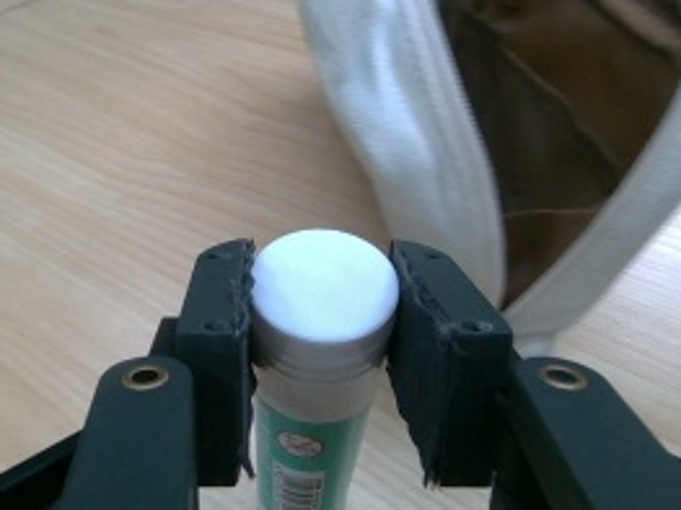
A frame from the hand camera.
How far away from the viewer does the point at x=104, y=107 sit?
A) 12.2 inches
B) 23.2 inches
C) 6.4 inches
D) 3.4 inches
A)
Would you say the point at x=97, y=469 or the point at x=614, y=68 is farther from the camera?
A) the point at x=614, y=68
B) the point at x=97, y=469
A)
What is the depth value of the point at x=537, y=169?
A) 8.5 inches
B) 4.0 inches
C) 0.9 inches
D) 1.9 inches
A)
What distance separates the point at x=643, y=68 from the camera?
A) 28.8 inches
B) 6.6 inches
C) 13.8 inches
B)
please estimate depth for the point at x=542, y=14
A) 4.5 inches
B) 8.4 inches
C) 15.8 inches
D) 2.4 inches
B)
